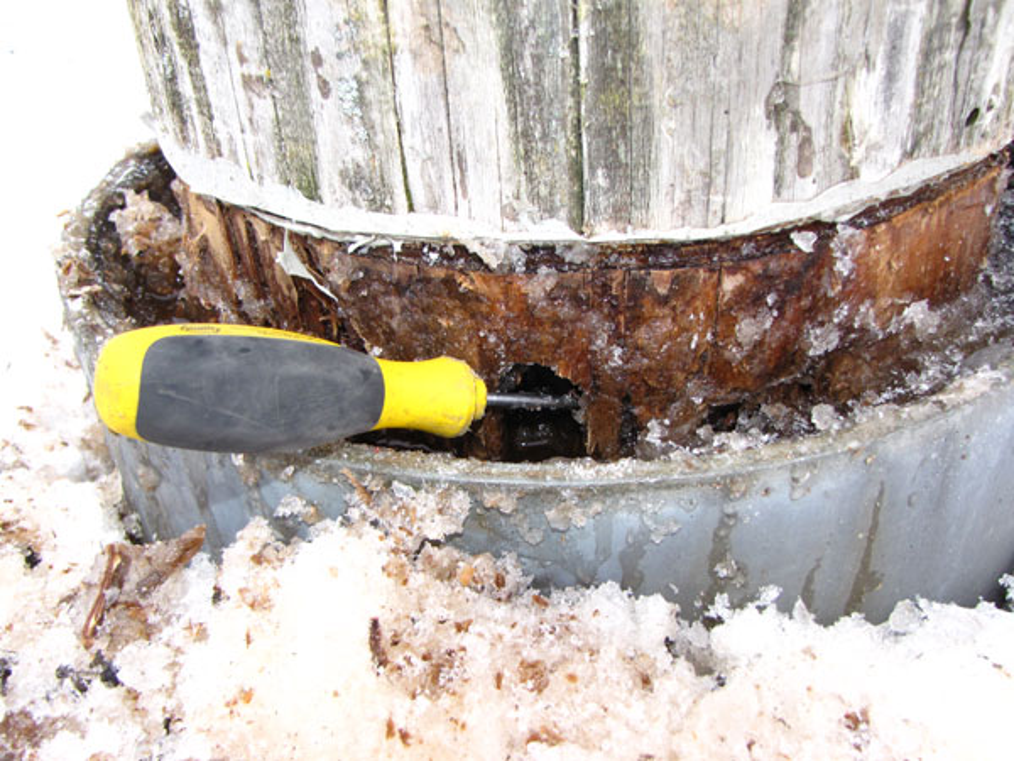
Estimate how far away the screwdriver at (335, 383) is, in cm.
29.8
